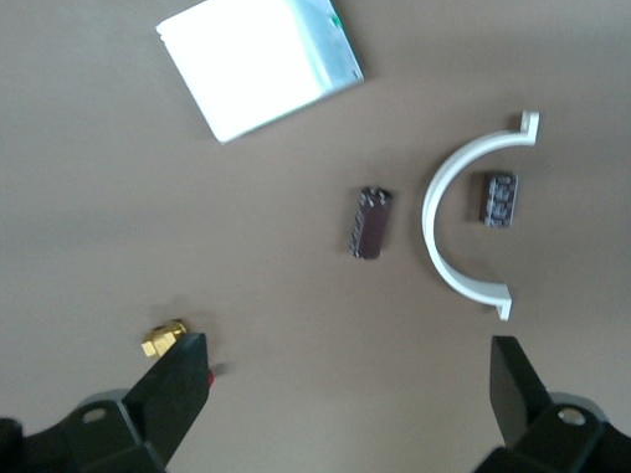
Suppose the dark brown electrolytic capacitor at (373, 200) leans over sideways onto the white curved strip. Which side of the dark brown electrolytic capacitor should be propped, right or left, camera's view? right
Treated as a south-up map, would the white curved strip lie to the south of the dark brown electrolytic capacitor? no
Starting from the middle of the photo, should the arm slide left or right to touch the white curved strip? right
